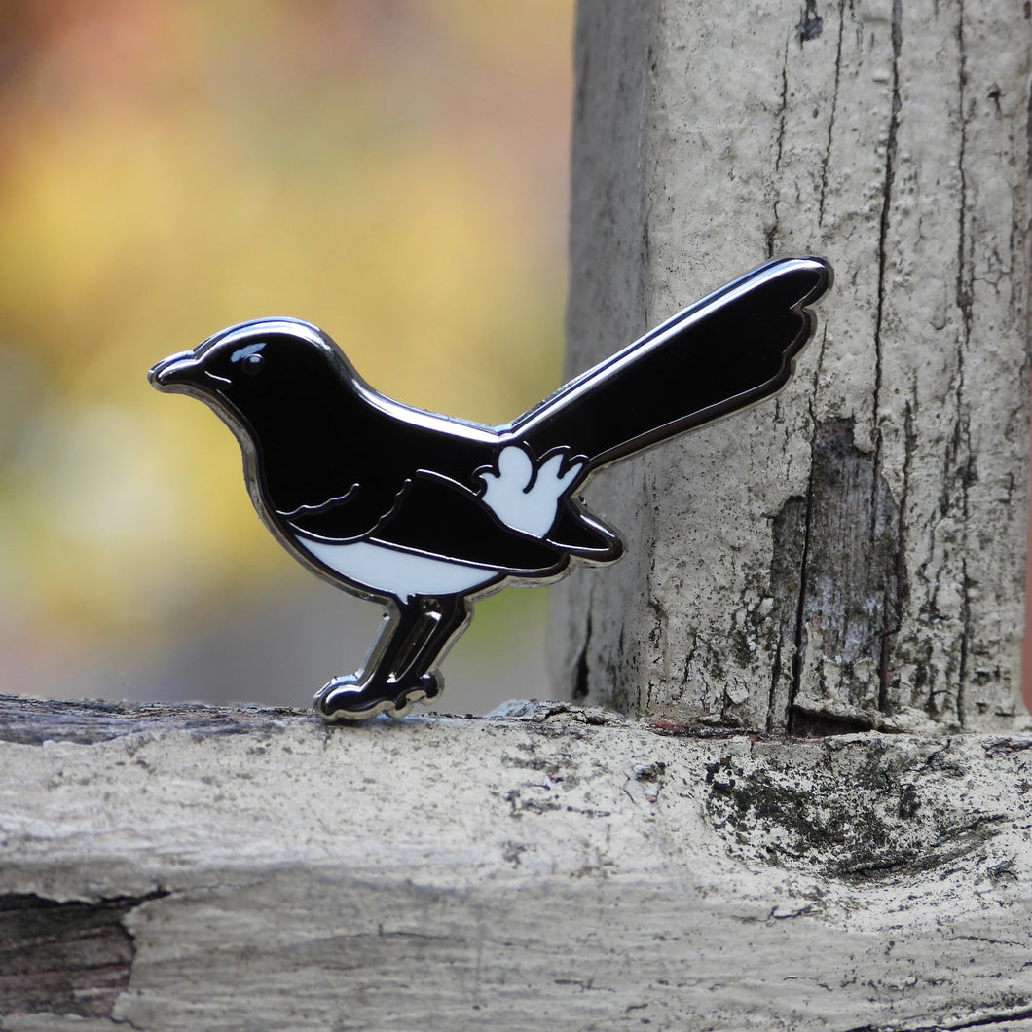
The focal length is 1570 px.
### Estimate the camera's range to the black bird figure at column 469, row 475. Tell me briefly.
About 86 millimetres.

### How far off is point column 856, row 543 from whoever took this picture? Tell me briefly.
Estimated at 90 millimetres.

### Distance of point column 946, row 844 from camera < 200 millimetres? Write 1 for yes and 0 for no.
1

